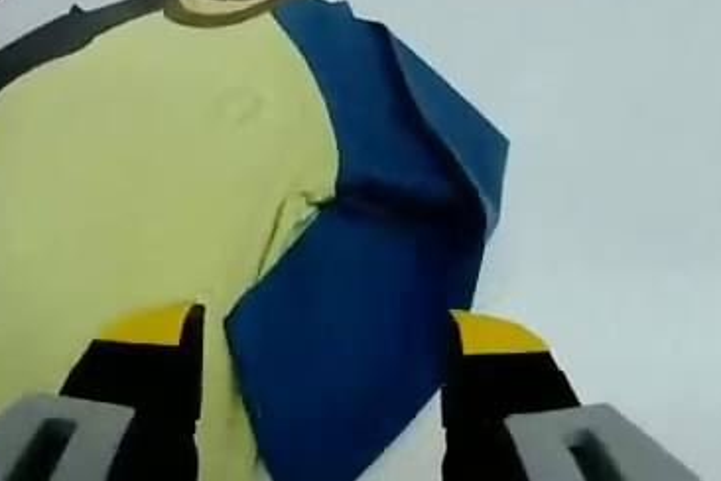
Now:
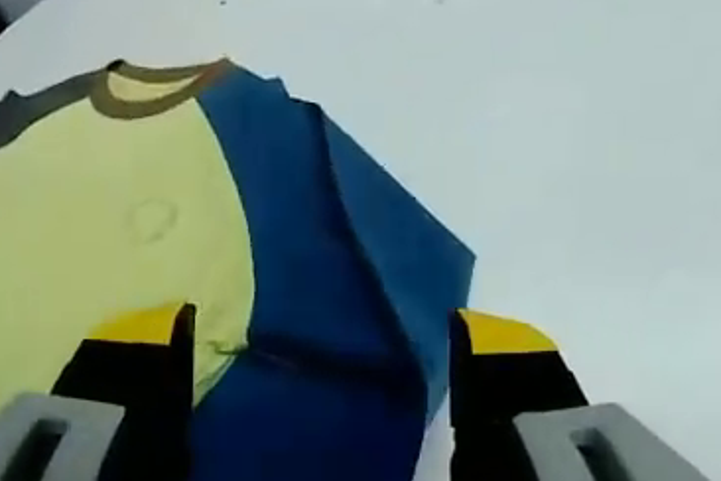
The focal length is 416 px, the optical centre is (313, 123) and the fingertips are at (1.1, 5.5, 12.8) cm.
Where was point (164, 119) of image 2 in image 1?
[242, 28]
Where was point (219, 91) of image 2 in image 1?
[293, 8]
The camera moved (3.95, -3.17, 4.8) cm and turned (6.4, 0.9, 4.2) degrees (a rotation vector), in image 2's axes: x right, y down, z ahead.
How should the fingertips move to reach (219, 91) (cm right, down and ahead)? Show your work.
Match in image 1: (293, 8)
Lens distortion: small
Corrected for the turn = (293, 8) rotated by (-6.4, -0.9, -4.2) degrees = (280, 59)
Disparity in x = 280 - 219 = 61 px
Pixels from centre = 280 - 313 = -33 px
Depth = (focal length * move right - pixels from centre * move ahead) / disparity = (416 * 3.95 - (-33) * 4.8) / 61 = (1643.2 - (-158.4)) / 61 = 1801.6 / 61 = 29.5 cm
Right of the camera = (x - centre x) * depth / focal length = (219 - 313) * 29.5 / 416 = -6.7 cm
Down from the camera = (y - centre y) * depth / focal length = (91 - 123) * 29.5 / 416 = -2.3 cm
Offset = (right, down, depth) - fingertips = (-6.7, -2.3, 29.5) - (1.1, 5.5, 12.8) = (-7.8, -7.8, 16.7) cm
Between the fingers? no
